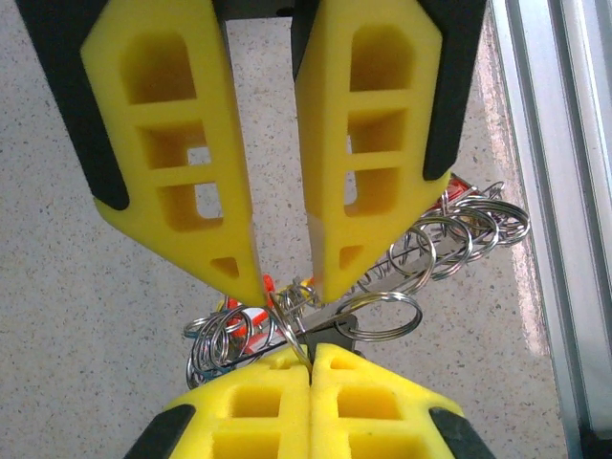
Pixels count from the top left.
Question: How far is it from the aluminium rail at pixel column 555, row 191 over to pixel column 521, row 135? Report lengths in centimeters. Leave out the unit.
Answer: 5.1

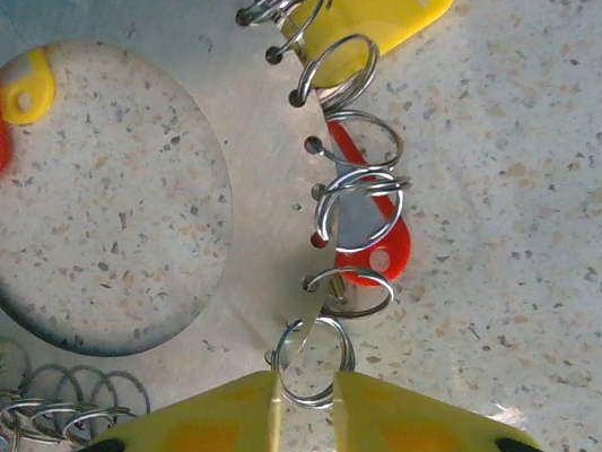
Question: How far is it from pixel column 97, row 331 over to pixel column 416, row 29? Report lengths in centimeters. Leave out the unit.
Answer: 12.3

